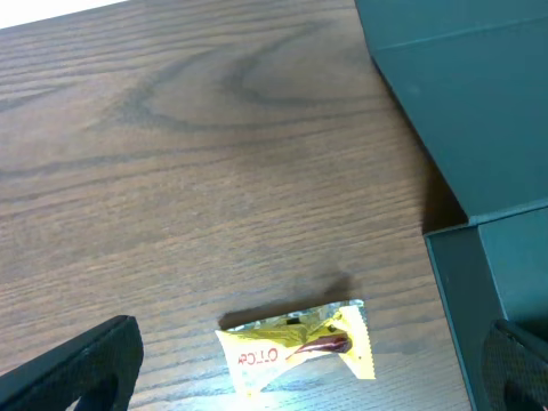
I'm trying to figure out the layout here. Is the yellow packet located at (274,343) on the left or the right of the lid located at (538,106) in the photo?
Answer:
Left
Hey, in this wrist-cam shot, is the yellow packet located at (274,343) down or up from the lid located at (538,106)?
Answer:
Down
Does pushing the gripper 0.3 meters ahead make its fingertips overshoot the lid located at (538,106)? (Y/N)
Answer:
Y
